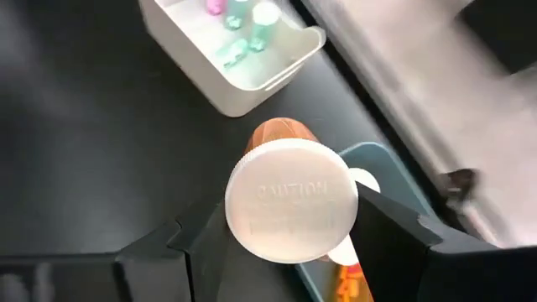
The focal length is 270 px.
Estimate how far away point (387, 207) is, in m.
0.079
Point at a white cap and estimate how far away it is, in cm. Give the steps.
Location: (292, 197)
Edges: (291, 138), (291, 262)
Size in pixels = 262 − 138 = 124 px
True size ≈ 4.4 cm
Distance = focal length × true size / size in pixels = 270 × 4.4 / 124 = 9.6 cm
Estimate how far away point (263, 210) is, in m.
0.094
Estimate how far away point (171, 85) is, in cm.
33.4
